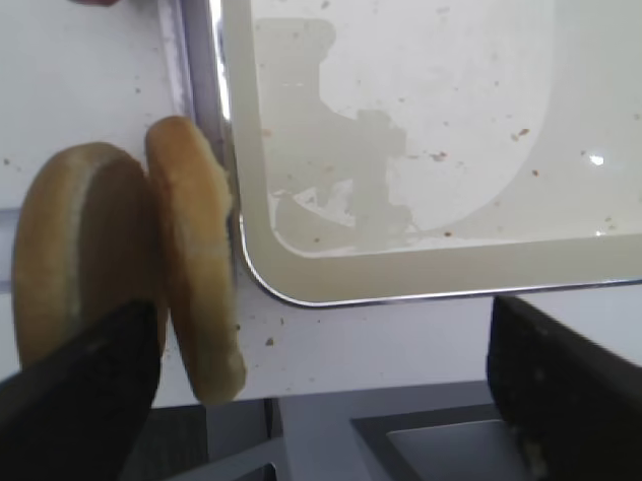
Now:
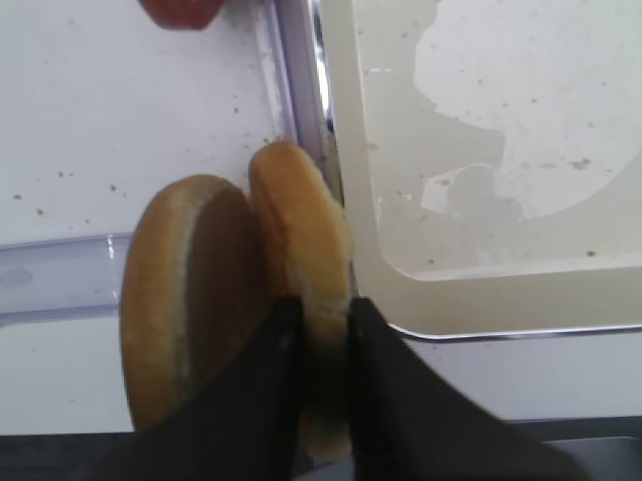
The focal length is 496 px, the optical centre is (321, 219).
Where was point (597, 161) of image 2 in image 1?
[452, 155]
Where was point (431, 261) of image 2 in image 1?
[317, 239]
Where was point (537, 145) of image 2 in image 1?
[405, 139]
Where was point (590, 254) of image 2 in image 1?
[447, 234]
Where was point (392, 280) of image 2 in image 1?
[281, 255]
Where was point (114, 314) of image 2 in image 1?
[1, 288]
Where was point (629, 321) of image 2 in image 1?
[473, 288]
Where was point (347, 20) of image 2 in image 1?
[245, 16]
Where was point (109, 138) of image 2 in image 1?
[5, 108]
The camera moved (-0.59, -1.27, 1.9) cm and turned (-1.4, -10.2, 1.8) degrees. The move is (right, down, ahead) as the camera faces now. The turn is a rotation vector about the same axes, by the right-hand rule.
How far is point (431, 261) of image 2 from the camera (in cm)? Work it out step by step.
Same point in image 1: (317, 239)
Lens distortion: small
With the camera's turn undone = (317, 239) rotated by (1.4, 10.2, -1.8) degrees = (407, 226)
Disparity in y = 226 − 261 = -35 px
Pixels from centre = 226 − 219 = 7 px
Depth = (focal length × move down − pixels from centre × move ahead) ÷ disparity = (496 × (-1.27) − 7 × 1.9) ÷ (-35) = (-629.92 − 13.3) ÷ (-35) = -643.22 ÷ (-35) = 18.4 cm
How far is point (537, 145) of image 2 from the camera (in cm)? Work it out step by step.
Same point in image 1: (405, 139)
Lens distortion: small
With the camera's turn undone = (405, 139) rotated by (1.4, 10.2, -1.8) degrees = (497, 118)
Disparity in x = 497 − 537 = -40 px
Pixels from centre = 497 − 321 = 176 px
Depth = (focal length × move right − pixels from centre × move ahead) ÷ disparity = (496 × (-0.59) − 176 × 1.9) ÷ (-40) = (-292.64 − 334.4) ÷ (-40) = -627.04 ÷ (-40) = 15.7 cm
